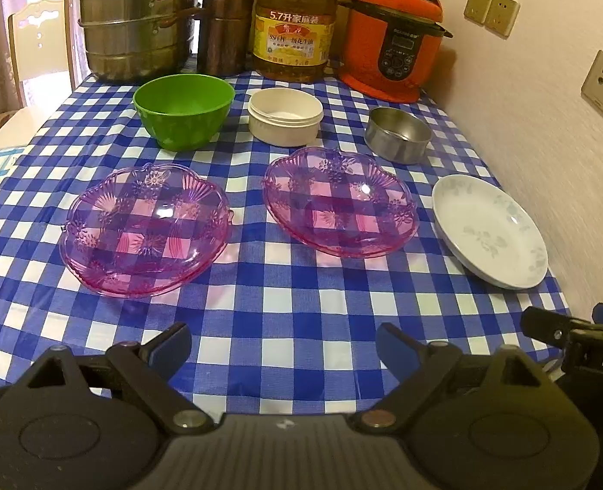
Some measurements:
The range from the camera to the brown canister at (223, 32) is 55.1 cm.
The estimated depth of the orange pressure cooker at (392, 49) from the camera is 53.4 cm.
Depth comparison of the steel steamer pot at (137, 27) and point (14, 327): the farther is the steel steamer pot at (137, 27).
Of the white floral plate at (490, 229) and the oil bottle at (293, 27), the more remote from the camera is the oil bottle.
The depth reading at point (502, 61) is 46.7 cm.
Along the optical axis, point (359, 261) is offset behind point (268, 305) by 5.2 cm.
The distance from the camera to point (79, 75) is 107.1 cm.
